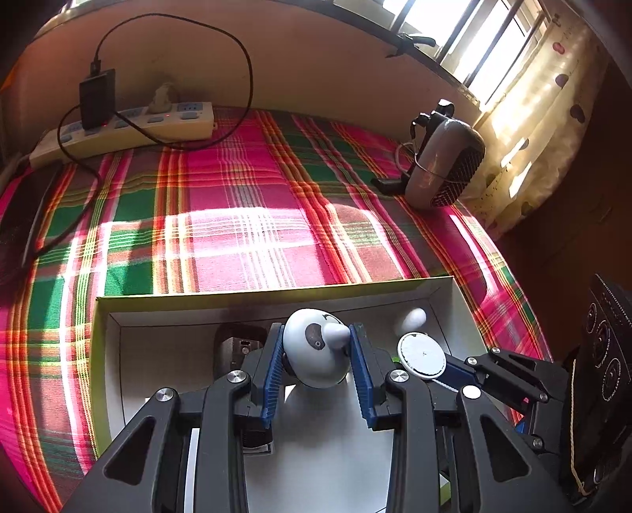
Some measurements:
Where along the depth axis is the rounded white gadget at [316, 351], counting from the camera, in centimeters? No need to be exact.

In this image, the depth of the rounded white gadget at [316, 351] is roughly 11 cm.

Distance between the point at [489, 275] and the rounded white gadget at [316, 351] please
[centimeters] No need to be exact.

The distance of the point at [489, 275] from the rounded white gadget at [316, 351] is about 31 cm.

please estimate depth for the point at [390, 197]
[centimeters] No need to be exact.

The point at [390, 197] appears at a camera distance of 29 cm.

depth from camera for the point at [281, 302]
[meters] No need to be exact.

From where the picture was taken, the point at [281, 302] is about 0.13 m away.

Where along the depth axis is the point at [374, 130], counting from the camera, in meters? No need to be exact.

The depth of the point at [374, 130] is 0.45 m.

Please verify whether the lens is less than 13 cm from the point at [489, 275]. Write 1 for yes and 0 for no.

0

